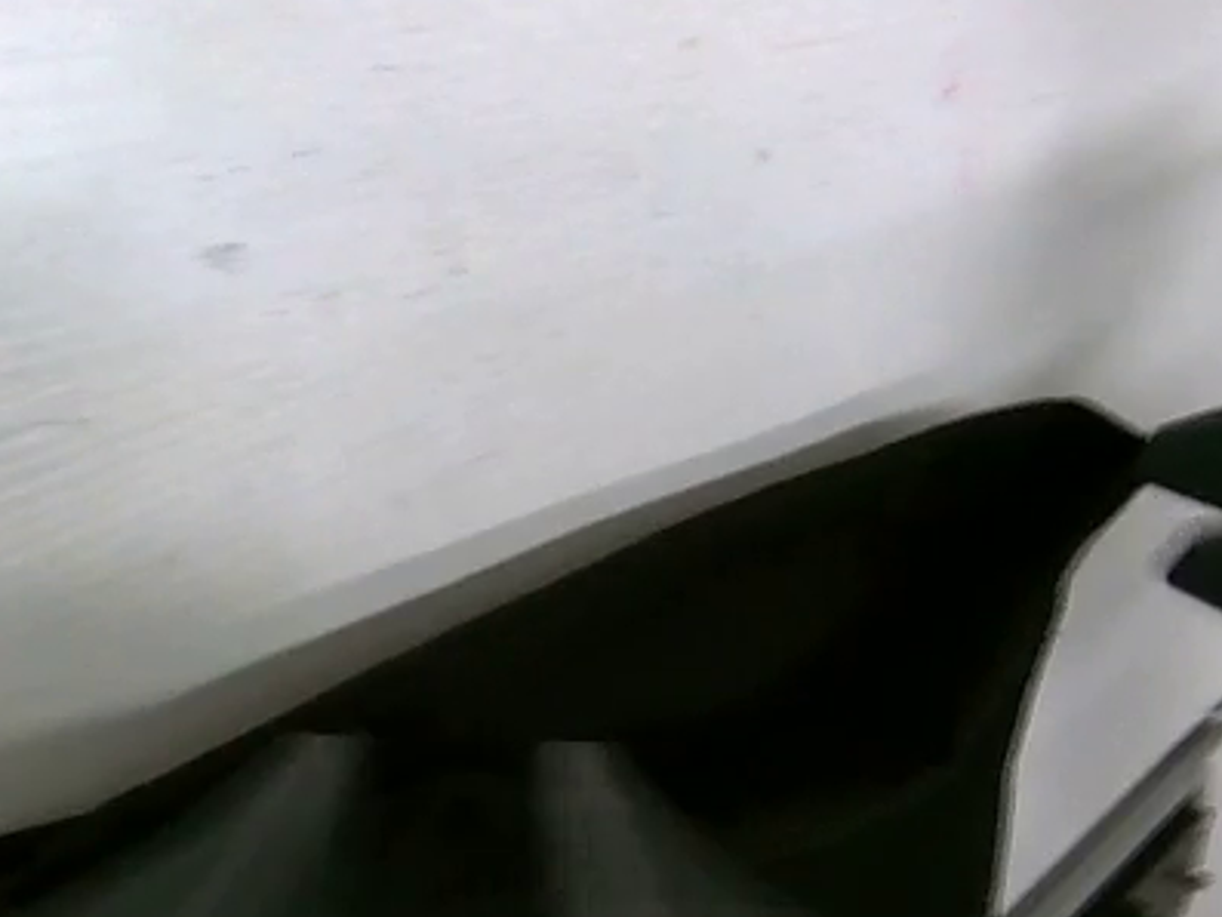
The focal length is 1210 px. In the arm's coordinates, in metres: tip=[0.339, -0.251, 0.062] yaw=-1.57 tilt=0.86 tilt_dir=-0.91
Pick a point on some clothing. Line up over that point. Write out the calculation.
Clothing: pixel (761, 589)
Spot straight below the gripper: (249, 651)
Gap right in the picture ≈ 0.118 m
Gap up in the picture ≈ -0.019 m, after correcting for the viewing angle (in raw pixels, the point is above the landing spot)
Picture right, in the arm's axes = (cos(yaw), sin(yaw)) = (cos(-1.57), sin(-1.57)) = (0.001, -1.000)
Picture up, in the arm's axes = (-sin(yaw), cos(yaw)) = (1.000, 0.001)
Move = gap right × picture right + gap up × picture up = 0.118 × (0.001, -1.000) + (-0.019) × (1.000, 0.001) = (-0.019, -0.118) m
New position = tip + move = (0.339, -0.251) + (-0.019, -0.118) = (0.320, -0.369) m
Distance to move = √((-0.019)² + (-0.118)²) = 0.120 m
Lined up already (within 0.02 m)? 0.120 ≥ 0.02, so no
